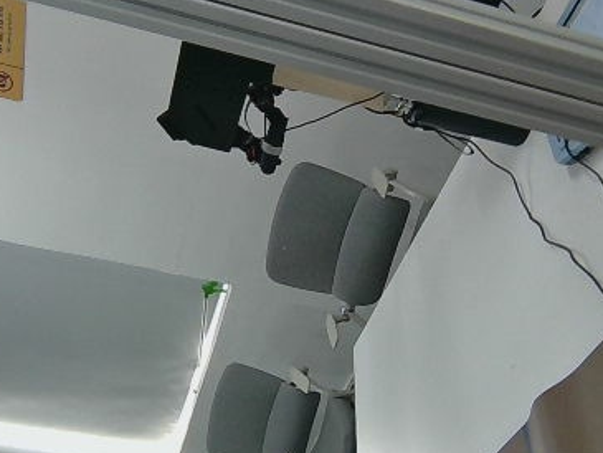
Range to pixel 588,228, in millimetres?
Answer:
970
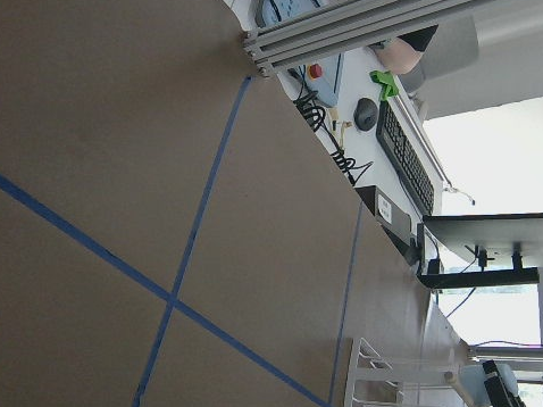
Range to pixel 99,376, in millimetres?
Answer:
481
